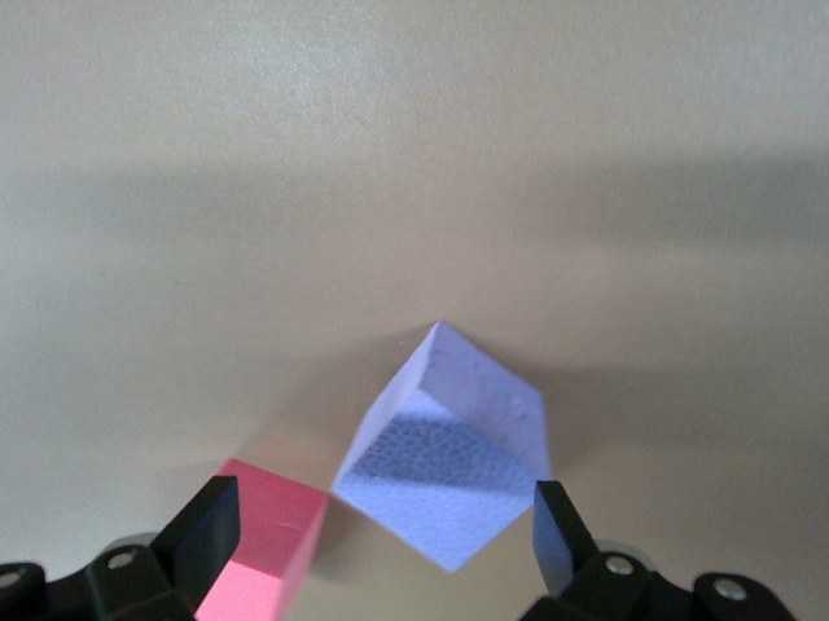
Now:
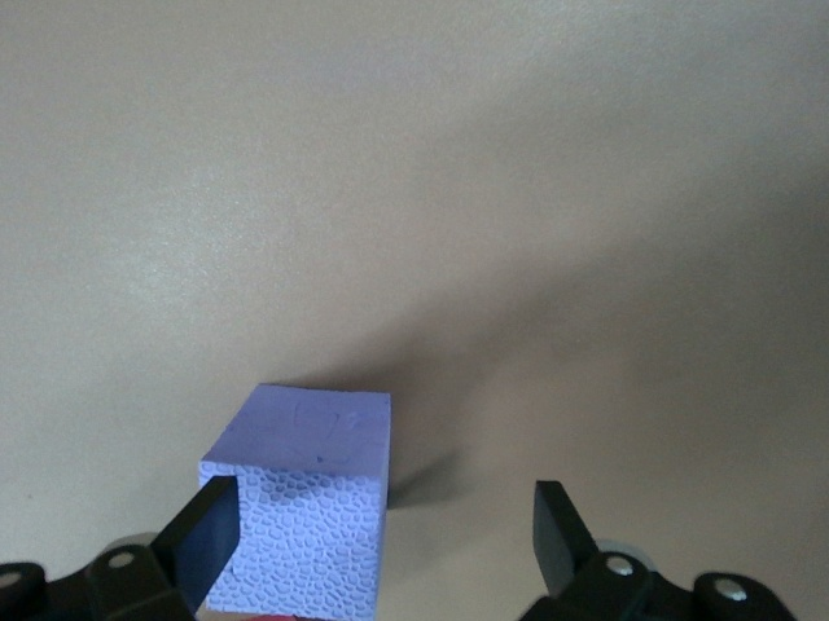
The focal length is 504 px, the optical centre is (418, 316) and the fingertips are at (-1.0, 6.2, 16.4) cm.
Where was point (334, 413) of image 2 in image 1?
[505, 391]
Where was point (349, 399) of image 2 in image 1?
[513, 381]
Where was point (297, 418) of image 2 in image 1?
[479, 380]
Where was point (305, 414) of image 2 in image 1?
[483, 379]
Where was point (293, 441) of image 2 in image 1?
[482, 406]
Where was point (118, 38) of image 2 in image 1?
out of view
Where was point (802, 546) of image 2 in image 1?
out of view
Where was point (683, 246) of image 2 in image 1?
out of view
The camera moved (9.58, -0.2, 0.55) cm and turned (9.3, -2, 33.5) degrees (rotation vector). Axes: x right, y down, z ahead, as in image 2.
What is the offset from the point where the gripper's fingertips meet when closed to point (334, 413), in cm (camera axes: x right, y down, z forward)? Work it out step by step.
Match in image 1: (505, 391)
Lens distortion: small
With the camera's turn undone = (505, 391) rotated by (-9.3, 2, -33.5) degrees = (577, 405)
Parallax in x = 577 - 334 = 243 px
Pixels from centre = 577 - 418 = 159 px
Depth = (focal length * move right - pixels from centre * move ahead) / parallax = (504 * 9.58 - 159 * 0.55) / 243 = (4828.32 - 87.45) / 243 = 4740.87 / 243 = 19.5 cm
Right of the camera = (x - centre x) * depth / focal length = (334 - 418) * 19.5 / 504 = -3.2 cm
Down from the camera = (y - centre y) * depth / focal length = (413 - 316) * 19.5 / 504 = 3.8 cm
Offset = (right, down, depth) - fingertips = (-3.2, 3.8, 19.5) - (-1.0, 6.2, 16.4) = (-2.2, -2.4, 3.1) cm
Is that point where the fingertips would close? no
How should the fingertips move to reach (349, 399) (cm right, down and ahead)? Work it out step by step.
Match in image 1: (513, 381)
Lens distortion: small
With the camera's turn undone = (513, 381) rotated by (-9.3, 2, -33.5) degrees = (578, 391)
Parallax in x = 578 - 349 = 229 px
Pixels from centre = 578 - 418 = 160 px
Depth = (focal length * move right - pixels from centre * move ahead) / parallax = (504 * 9.58 - 160 * 0.55) / 229 = (4828.32 - 88) / 229 = 4740.32 / 229 = 20.7 cm
Right of the camera = (x - centre x) * depth / focal length = (349 - 418) * 20.7 / 504 = -2.8 cm
Down from the camera = (y - centre y) * depth / focal length = (399 - 316) * 20.7 / 504 = 3.4 cm
Offset = (right, down, depth) - fingertips = (-2.8, 3.4, 20.7) - (-1.0, 6.2, 16.4) = (-1.8, -2.8, 4.3) cm
Is that point where the fingertips would close? no
